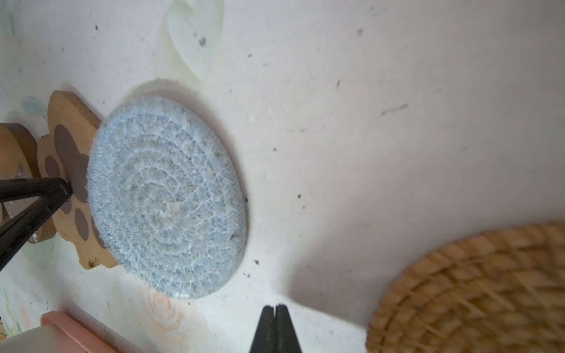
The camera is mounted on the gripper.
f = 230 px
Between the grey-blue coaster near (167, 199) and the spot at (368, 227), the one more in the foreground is the spot at (368, 227).
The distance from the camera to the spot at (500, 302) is 6.3 centimetres.
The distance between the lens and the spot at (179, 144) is 10.6 centimetres.
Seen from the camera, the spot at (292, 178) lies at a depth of 9.0 centimetres.
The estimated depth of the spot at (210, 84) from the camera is 10.1 centimetres.
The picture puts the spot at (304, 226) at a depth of 9.1 centimetres.
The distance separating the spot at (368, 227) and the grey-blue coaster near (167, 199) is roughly 9.7 centimetres.
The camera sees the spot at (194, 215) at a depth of 11.0 centimetres.
